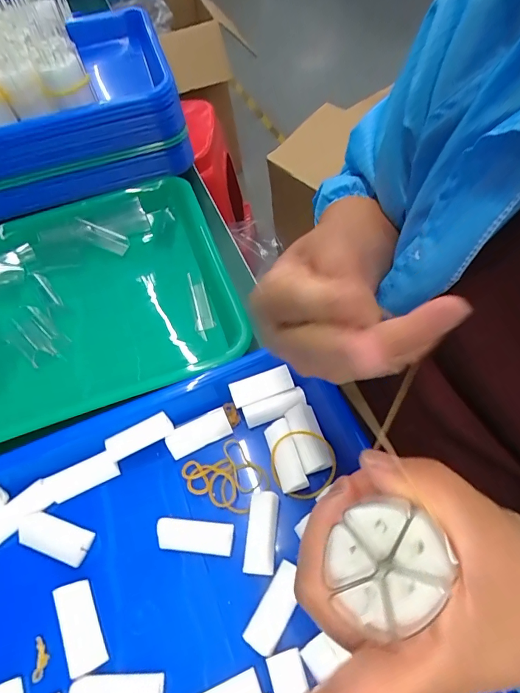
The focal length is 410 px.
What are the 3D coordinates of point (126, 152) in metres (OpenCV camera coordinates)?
(-0.132, -0.192, 0.410)

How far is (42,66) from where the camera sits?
14.20 inches

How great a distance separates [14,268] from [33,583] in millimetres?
290

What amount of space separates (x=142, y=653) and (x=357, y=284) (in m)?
0.234

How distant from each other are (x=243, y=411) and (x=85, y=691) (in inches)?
6.99

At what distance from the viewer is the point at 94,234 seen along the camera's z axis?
415 millimetres

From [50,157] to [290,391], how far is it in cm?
31.7

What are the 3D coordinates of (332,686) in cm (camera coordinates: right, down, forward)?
(2.2, 10.4, 12.7)

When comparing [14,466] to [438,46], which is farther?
[14,466]

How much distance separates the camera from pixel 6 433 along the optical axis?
29.4 cm

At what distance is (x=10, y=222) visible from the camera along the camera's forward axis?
1.370 ft

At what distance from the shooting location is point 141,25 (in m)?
0.524

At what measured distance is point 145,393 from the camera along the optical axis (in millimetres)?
300

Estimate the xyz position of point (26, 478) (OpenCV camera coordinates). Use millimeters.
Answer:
(-159, 90, 281)

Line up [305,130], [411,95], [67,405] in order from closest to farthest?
1. [411,95]
2. [67,405]
3. [305,130]

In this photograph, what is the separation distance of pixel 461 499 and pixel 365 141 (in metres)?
0.299

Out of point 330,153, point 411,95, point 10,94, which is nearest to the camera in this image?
point 411,95

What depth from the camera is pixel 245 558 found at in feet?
0.817

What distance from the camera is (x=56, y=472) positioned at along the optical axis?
0.930ft

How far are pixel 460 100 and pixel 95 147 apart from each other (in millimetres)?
317

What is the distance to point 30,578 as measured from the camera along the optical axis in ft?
0.845

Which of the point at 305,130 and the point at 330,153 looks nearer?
the point at 305,130

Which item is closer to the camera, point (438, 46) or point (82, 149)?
point (438, 46)
